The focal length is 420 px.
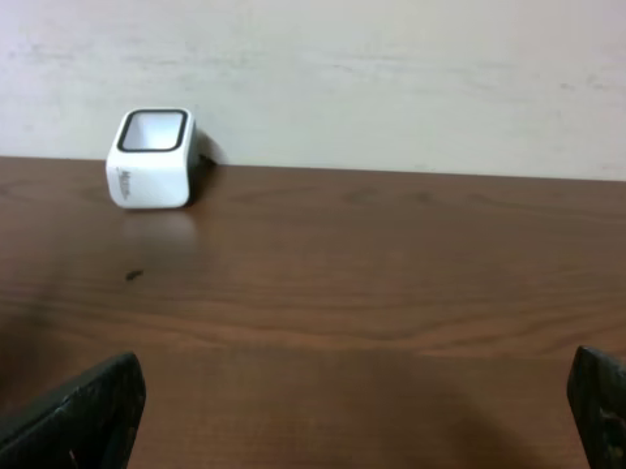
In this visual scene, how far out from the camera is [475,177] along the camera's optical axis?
588 millimetres

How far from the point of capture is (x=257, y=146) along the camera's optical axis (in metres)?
0.605

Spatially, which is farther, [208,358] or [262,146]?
[262,146]

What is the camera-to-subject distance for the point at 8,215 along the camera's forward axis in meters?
0.499

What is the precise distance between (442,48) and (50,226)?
0.498 m

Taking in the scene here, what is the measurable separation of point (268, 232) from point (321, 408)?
228 millimetres

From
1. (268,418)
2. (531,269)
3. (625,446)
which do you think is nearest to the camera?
(625,446)

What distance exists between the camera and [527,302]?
360mm

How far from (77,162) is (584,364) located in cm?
68.8

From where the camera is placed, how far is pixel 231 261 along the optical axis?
1.382 feet

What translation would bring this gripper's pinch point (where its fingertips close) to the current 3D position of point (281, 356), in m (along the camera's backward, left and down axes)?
(-0.222, 0.031, 0.056)

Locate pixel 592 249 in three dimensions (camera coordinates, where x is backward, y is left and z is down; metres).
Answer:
(-0.429, -0.301, 0.016)

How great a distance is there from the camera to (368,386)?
0.291 m

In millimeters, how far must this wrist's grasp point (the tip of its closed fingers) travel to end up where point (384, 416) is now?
199

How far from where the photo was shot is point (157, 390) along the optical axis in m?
0.294

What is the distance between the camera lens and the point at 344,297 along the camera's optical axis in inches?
14.65

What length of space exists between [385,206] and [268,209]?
14.2 centimetres

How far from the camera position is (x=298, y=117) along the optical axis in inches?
22.76

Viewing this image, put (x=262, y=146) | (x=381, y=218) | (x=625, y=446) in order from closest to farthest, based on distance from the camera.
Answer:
(x=625, y=446) < (x=381, y=218) < (x=262, y=146)

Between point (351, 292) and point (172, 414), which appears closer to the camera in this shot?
point (172, 414)

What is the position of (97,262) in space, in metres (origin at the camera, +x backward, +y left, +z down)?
(-0.421, 0.205, 0.027)

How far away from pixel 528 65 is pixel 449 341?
1.279ft

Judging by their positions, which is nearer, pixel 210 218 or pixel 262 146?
pixel 210 218

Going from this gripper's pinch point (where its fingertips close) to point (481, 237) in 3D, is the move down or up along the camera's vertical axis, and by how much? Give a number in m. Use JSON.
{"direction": "up", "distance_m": 0.031}

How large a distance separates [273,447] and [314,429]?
0.089 ft

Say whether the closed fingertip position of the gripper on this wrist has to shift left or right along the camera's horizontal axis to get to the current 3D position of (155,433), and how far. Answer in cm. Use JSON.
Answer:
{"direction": "left", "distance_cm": 10.3}

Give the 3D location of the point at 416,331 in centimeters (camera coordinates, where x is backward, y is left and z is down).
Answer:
(-33.4, -8.4, 7.8)
